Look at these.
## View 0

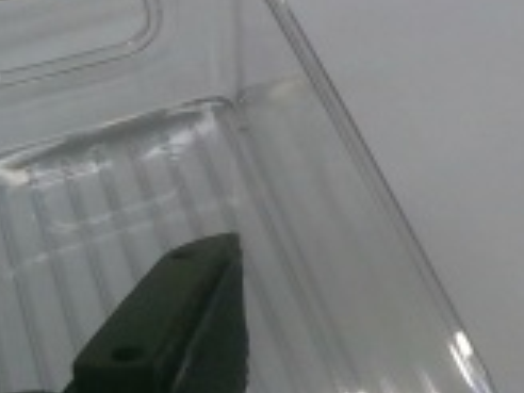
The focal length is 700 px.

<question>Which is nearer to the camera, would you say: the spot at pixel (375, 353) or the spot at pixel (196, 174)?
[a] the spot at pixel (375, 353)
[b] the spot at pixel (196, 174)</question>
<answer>[a]</answer>
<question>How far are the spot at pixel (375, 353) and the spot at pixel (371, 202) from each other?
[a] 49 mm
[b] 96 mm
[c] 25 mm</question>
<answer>[a]</answer>
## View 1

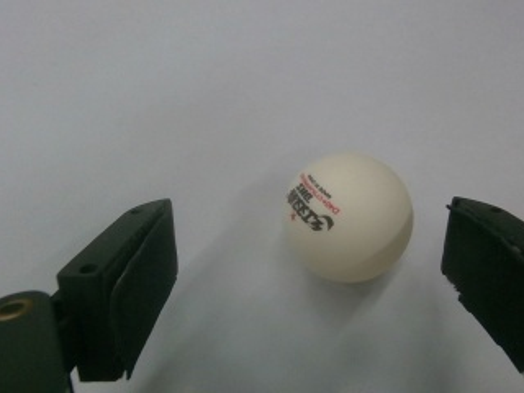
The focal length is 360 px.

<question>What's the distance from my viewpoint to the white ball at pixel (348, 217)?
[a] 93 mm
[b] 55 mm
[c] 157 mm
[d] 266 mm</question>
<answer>[a]</answer>
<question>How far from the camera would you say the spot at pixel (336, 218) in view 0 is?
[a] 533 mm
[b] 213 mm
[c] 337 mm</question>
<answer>[b]</answer>
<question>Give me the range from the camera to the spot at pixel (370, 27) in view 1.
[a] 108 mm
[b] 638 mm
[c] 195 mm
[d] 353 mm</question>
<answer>[c]</answer>
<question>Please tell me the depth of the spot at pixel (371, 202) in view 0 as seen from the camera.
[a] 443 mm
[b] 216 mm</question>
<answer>[b]</answer>
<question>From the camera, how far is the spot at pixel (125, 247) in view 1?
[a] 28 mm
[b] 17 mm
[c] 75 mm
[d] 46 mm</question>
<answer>[c]</answer>
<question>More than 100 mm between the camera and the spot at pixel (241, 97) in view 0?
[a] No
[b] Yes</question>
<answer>[b]</answer>
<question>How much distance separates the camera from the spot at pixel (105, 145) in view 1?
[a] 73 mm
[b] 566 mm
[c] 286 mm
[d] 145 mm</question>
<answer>[d]</answer>
